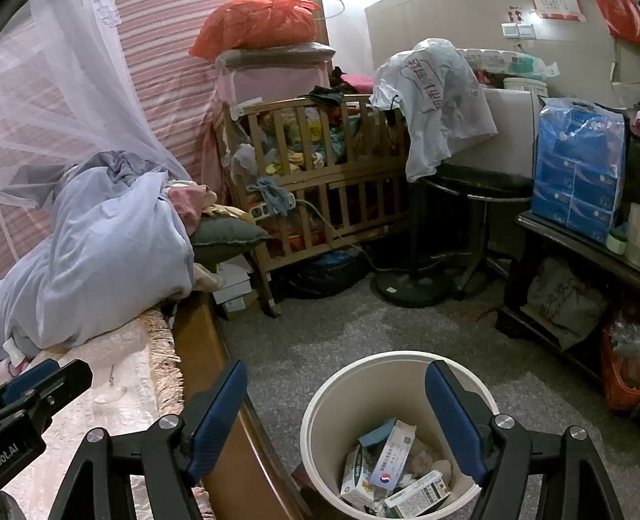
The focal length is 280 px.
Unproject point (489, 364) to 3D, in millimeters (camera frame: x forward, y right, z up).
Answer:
(741, 548, -326)

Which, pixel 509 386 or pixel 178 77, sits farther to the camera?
pixel 178 77

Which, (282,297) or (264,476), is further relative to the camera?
(282,297)

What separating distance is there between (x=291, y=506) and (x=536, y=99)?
3.933 feet

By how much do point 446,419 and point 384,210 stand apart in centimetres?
120.6

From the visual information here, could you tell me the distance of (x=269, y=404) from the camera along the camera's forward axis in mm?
763

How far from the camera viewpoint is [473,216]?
1.010 meters

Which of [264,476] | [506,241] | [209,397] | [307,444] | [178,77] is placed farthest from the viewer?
[178,77]

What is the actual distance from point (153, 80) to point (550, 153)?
1.772 meters

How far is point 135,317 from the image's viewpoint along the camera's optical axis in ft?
1.313

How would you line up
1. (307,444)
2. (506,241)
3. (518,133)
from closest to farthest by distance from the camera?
(307,444) → (518,133) → (506,241)

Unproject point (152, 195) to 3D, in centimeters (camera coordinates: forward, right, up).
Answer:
(41.5, -28.9, 11.8)

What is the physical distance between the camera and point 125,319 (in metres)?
0.382

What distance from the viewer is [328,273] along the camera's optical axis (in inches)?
45.94

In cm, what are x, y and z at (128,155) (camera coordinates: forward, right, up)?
(50.3, -43.5, 25.0)

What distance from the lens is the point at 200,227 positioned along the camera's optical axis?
492mm

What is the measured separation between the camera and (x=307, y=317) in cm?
111.9

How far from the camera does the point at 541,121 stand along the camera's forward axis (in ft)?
1.768

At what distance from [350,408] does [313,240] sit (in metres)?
0.812

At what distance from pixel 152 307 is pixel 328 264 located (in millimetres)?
817

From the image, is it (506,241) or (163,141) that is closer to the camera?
(506,241)

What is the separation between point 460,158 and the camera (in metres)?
0.954

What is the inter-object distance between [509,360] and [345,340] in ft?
1.931
